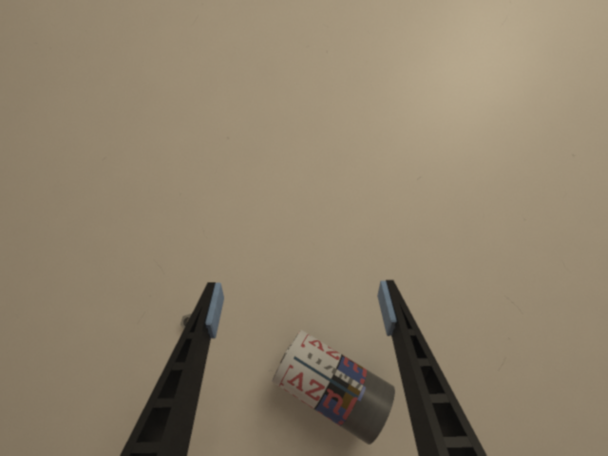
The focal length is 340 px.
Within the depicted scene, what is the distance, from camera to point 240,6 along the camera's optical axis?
0.26 meters

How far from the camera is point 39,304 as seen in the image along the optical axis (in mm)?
238

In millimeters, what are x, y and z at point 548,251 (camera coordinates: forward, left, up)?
(205, -150, -14)

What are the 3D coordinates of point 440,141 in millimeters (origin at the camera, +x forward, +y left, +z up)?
(225, -92, 58)

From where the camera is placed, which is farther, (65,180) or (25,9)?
(25,9)

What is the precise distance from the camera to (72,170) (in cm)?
25.5

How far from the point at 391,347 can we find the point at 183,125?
0.696 feet

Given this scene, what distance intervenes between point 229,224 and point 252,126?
7.3cm

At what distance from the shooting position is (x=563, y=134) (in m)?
0.22

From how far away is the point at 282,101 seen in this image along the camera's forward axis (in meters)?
0.24

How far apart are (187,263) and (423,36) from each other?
23.2 cm

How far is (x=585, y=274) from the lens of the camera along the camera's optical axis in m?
0.20

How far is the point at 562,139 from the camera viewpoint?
0.22 meters

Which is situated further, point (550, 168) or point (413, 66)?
point (413, 66)

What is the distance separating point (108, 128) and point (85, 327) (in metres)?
0.15

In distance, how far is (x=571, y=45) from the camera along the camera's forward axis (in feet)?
0.74

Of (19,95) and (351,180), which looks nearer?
(351,180)
